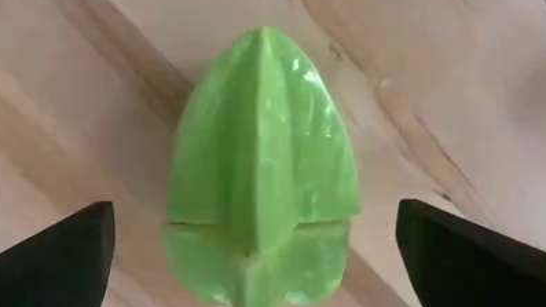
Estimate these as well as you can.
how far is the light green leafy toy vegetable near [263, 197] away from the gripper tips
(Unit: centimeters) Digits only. 1.1
